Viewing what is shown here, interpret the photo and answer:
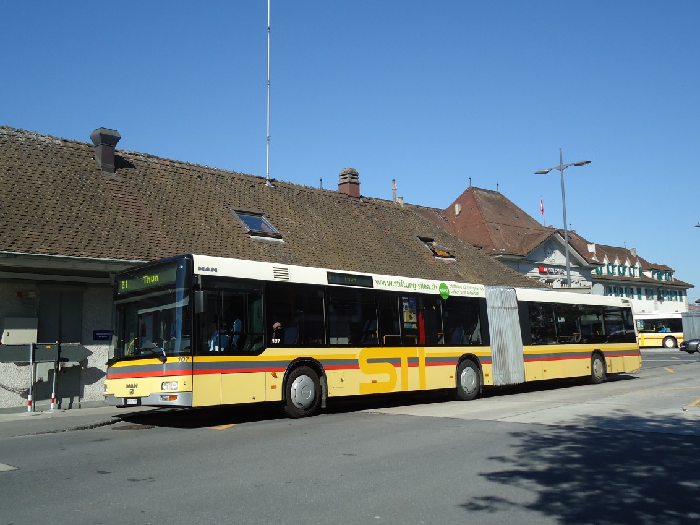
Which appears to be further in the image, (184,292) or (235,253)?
(235,253)

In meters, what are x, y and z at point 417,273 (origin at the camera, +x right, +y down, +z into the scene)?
(2.45, 0.41, 24.68)

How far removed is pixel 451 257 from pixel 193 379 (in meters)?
18.6

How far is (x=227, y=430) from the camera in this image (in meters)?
11.6

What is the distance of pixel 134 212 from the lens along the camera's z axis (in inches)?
739

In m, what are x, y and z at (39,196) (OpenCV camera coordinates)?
(-7.68, -1.64, 16.81)

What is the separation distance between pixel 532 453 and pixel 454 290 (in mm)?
8805

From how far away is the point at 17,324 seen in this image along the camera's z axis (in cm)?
1509

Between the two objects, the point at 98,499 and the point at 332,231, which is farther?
the point at 332,231

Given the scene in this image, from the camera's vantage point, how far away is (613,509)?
231 inches

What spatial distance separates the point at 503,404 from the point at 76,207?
11554 mm

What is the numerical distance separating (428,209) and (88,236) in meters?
50.4

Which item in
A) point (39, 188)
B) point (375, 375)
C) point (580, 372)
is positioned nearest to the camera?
point (375, 375)

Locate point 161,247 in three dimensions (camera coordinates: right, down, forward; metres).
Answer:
(-4.91, -0.39, 17.65)

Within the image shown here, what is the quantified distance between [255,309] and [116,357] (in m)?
2.64

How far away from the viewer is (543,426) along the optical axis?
10.8 meters

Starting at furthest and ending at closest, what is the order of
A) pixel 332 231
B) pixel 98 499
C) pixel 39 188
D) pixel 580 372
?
pixel 332 231
pixel 580 372
pixel 39 188
pixel 98 499

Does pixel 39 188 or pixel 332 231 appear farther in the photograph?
pixel 332 231

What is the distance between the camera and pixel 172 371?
11.3 m

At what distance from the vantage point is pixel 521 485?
22.2 feet

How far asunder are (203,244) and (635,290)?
71.4 meters

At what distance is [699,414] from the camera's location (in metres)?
12.1

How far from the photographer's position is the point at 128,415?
46.2 ft
